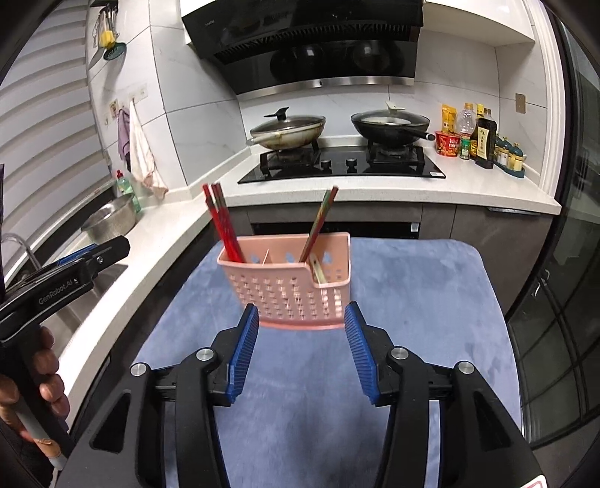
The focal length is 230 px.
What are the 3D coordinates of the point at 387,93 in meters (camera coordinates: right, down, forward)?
(0.415, -0.772, 0.879)

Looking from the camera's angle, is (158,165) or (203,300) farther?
(158,165)

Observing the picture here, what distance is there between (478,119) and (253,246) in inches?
40.52

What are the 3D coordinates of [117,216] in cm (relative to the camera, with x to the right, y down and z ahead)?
(-65.0, -12.8, 62.6)

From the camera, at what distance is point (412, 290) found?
39.7 centimetres

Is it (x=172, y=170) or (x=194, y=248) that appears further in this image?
(x=172, y=170)

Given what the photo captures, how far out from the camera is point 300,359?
33.4cm

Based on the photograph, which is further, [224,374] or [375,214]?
[375,214]

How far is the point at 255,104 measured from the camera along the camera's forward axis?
1050 millimetres

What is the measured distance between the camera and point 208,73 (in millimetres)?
761

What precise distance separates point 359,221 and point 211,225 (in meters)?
0.488

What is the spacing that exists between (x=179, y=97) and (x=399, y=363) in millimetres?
976

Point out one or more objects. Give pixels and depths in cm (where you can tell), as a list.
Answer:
- glass door (563, 300)
- red chopsticks (223, 225): 34.0 cm

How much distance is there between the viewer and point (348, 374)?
0.301 metres

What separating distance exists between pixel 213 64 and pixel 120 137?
1.796 ft

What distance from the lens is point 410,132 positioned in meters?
0.609

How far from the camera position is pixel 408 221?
2.253 ft

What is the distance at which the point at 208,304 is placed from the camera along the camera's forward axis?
1.485ft
